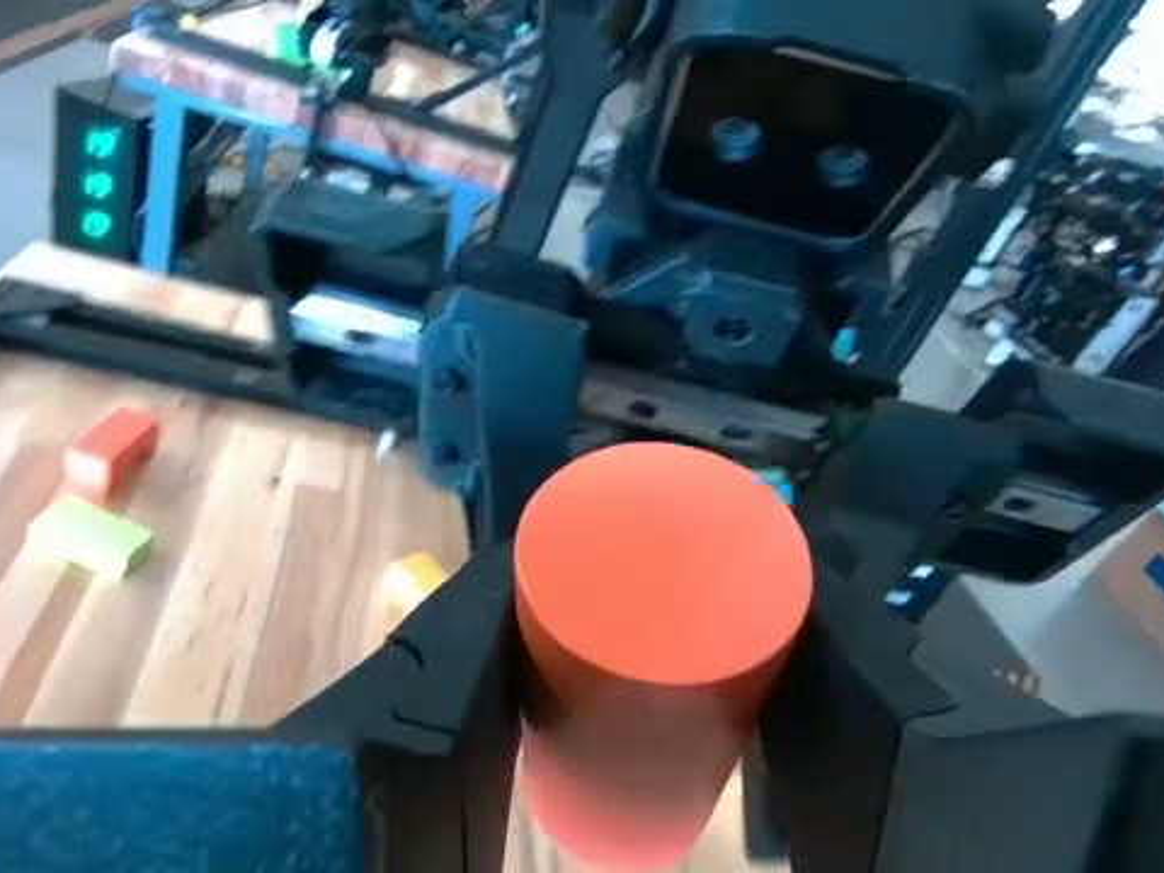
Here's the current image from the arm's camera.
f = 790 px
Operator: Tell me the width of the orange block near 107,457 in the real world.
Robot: Approximately 3.9 centimeters.
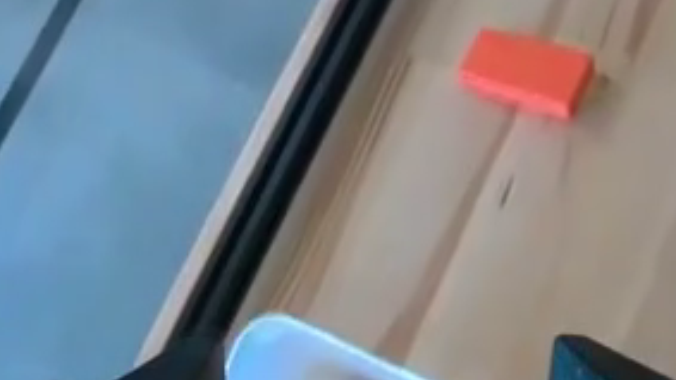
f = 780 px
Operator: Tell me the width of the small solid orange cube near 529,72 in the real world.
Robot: Approximately 3.5 centimeters.
